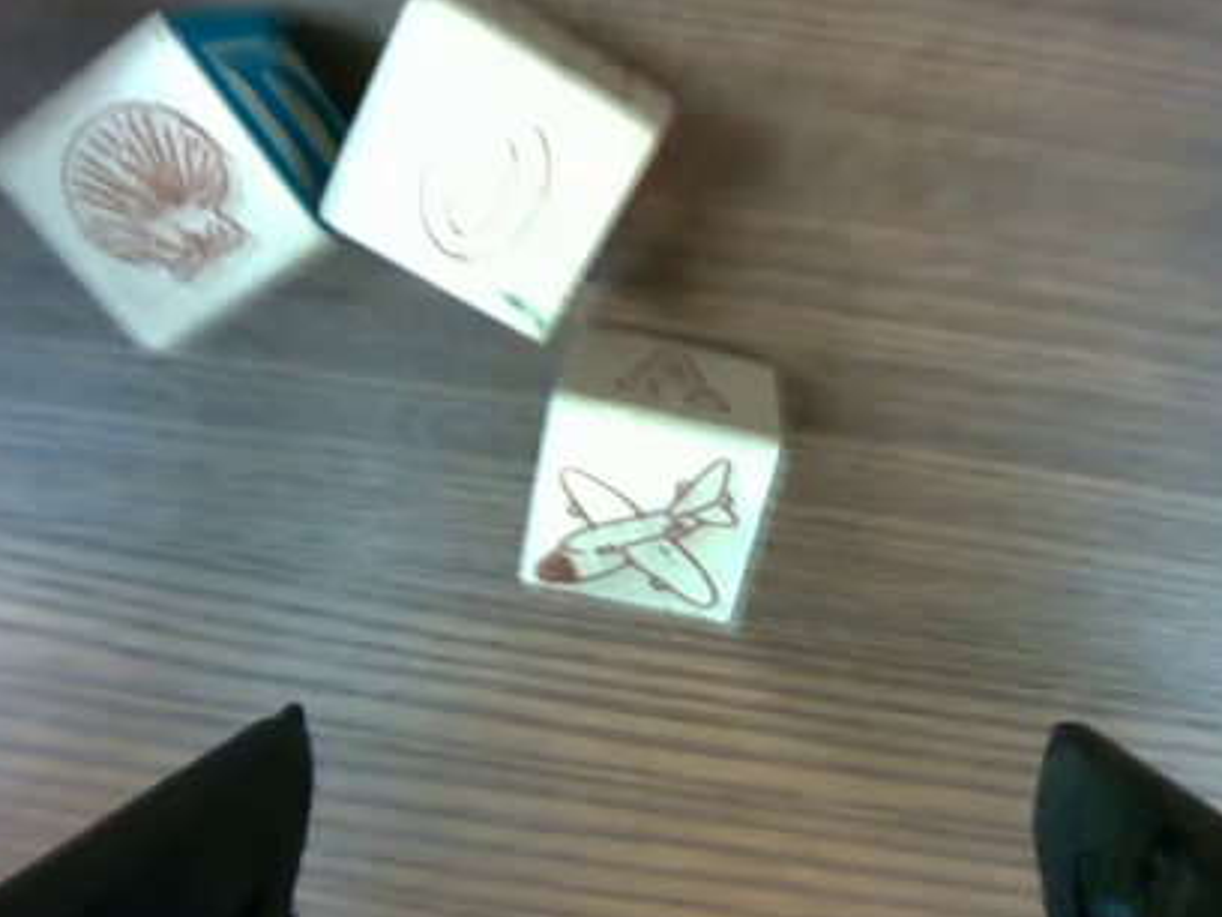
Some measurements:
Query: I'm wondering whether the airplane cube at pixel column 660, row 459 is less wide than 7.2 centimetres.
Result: Yes
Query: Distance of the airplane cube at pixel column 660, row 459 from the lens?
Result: 12.3 centimetres
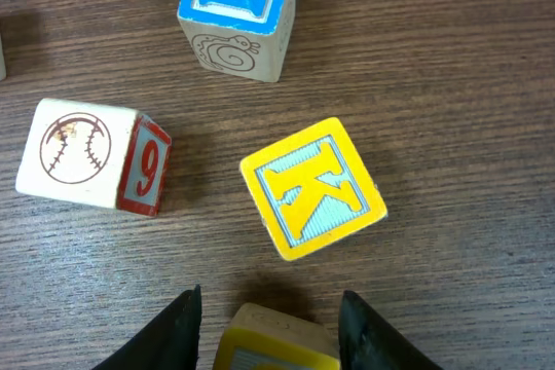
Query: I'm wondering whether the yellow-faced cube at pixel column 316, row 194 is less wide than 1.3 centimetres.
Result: No
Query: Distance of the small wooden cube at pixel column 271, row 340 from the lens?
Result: 8.2 centimetres
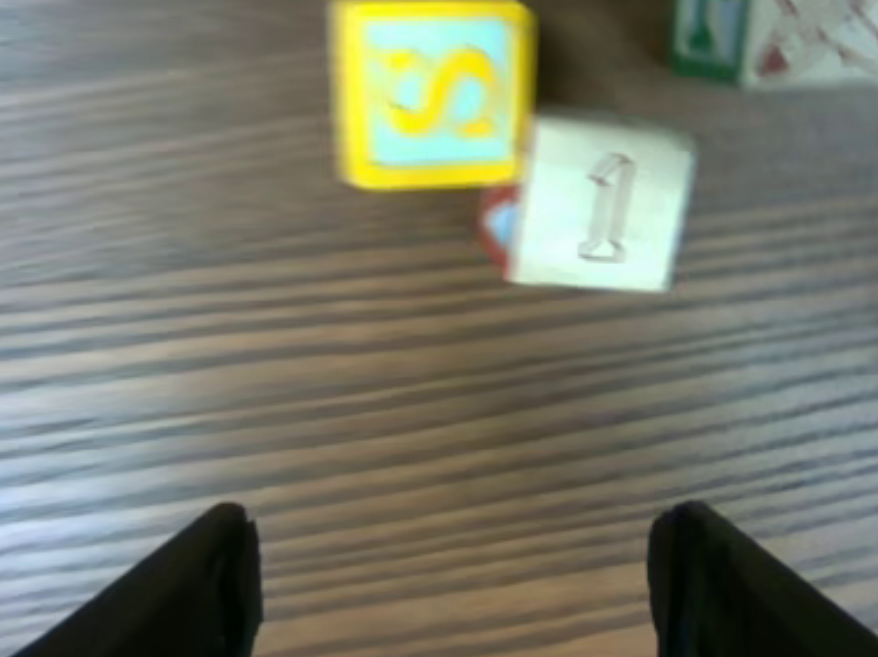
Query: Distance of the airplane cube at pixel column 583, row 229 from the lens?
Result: 13.2 centimetres
